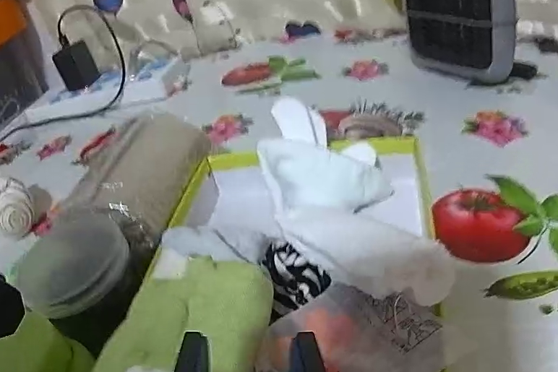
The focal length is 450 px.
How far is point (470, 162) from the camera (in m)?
0.289
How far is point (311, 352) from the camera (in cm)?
10.7
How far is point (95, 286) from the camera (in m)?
0.218
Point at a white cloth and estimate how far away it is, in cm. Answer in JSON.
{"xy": [365, 253], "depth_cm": 18.0}
